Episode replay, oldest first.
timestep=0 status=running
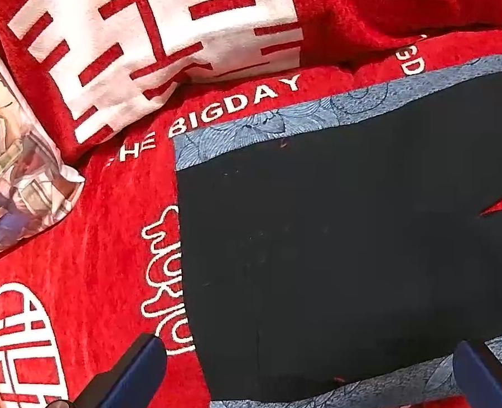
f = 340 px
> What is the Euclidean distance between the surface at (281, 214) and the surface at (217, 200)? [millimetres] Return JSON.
{"value_mm": 75}
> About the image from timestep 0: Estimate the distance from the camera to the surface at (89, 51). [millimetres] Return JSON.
{"value_mm": 375}
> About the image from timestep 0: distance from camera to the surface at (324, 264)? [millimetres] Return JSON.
{"value_mm": 316}
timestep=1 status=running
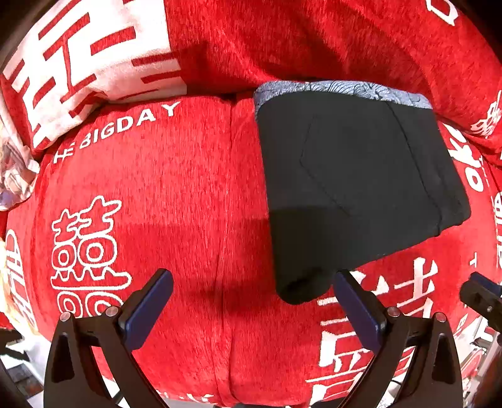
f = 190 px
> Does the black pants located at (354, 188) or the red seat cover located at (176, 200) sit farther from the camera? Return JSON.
{"value": "red seat cover"}
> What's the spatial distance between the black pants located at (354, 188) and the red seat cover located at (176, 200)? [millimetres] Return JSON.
{"value_mm": 184}
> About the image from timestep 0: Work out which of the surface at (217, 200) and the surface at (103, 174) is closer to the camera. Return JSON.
{"value": "surface at (217, 200)"}
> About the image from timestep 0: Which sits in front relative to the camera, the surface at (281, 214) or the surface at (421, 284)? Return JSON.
{"value": "surface at (421, 284)"}
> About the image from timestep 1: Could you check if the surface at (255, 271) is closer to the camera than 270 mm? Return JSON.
{"value": true}
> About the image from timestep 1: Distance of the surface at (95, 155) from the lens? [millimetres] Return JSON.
{"value_mm": 210}
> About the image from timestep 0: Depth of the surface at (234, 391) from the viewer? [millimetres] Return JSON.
{"value_mm": 288}
